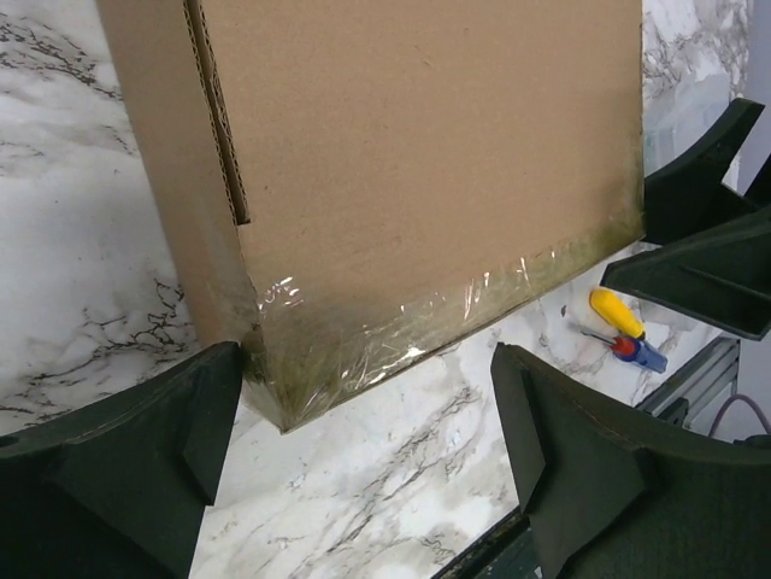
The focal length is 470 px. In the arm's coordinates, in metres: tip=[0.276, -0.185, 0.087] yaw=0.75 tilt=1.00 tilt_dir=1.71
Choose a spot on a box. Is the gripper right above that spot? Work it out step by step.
Box: at (378, 174)
Going straight down, the gripper lands at: (351, 350)
Error right in the image: about 0.010 m
Error up in the image: about 0.058 m
Image right, in the arm's axes = (cos(yaw), sin(yaw)) = (cos(0.75), sin(0.75)) = (0.732, 0.682)
Image up, in the arm's axes = (-sin(yaw), cos(yaw)) = (-0.682, 0.732)
Move = error right * image right + error up * image up = 0.010 * (0.732, 0.682) + 0.058 * (-0.682, 0.732) = (-0.032, 0.049) m
Goal = tip + move = (0.276, -0.185) + (-0.032, 0.049) = (0.244, -0.136) m
Distance to move = sqrt((-0.032)^2 + 0.049^2) = 0.059 m
Lined up (within 0.02 m)? 0.059 >= 0.02, so no
